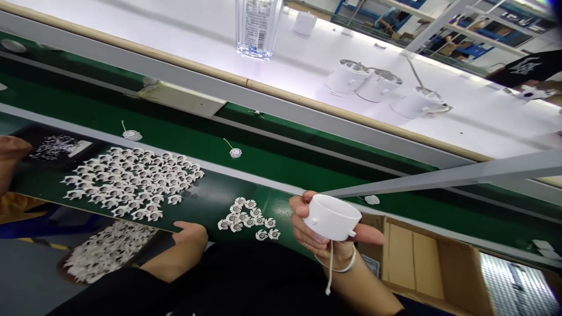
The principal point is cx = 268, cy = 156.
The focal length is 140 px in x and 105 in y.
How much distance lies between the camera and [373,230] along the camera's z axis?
13.1 centimetres

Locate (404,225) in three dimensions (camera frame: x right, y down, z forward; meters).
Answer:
(0.545, 0.368, 0.546)

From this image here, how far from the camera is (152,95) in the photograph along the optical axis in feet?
2.302

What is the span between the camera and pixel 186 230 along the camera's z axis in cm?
45.8

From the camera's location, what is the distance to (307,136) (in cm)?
73.4

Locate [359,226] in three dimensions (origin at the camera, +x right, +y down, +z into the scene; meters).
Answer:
(0.091, 0.093, 0.136)

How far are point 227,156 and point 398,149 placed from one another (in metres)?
0.617

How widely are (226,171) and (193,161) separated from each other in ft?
0.492

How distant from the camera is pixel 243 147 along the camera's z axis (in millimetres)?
687

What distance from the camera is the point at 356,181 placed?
32.93 inches

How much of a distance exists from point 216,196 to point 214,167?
155mm

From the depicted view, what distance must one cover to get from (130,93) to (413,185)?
1171 millimetres

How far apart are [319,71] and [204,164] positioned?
21.82 inches

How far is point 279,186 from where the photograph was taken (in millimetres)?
603

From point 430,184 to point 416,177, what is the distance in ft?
0.105

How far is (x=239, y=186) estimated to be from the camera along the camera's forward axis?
578 millimetres

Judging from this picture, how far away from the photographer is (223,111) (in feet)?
2.436

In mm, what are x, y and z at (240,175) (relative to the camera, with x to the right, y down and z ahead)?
(-123, 107, 592)
